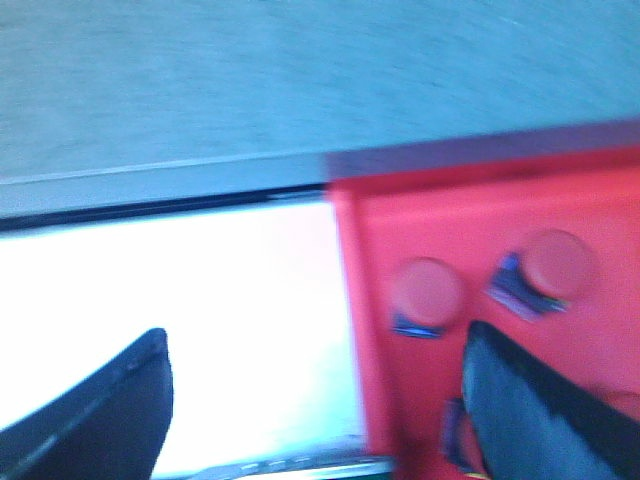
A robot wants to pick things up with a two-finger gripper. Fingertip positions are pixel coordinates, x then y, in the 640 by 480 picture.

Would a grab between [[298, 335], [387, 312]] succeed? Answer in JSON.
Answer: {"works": false, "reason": "finger_hits_object"}

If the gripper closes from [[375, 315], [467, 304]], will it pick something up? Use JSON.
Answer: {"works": true}

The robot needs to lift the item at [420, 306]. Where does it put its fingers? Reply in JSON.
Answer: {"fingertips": [[381, 267], [460, 336]]}

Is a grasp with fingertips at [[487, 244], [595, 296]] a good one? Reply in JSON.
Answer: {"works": true}

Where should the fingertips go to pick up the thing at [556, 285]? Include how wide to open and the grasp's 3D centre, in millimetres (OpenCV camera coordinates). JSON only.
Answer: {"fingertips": [[508, 232], [572, 319]], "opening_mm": 61, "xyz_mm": [133, 28, 296]}

